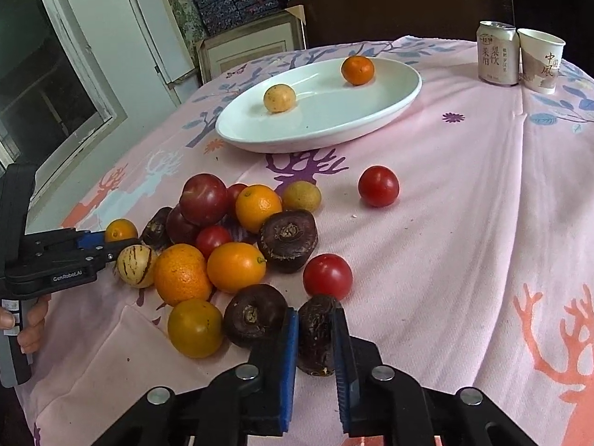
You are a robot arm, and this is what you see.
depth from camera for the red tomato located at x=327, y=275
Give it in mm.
159
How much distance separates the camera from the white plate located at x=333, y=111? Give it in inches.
12.7
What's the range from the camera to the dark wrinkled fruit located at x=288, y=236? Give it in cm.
19.5
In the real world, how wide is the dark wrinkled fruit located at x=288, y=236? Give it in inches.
1.6
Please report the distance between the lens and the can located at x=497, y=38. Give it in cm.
25.1
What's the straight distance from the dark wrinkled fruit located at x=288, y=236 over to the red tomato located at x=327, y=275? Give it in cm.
4.9
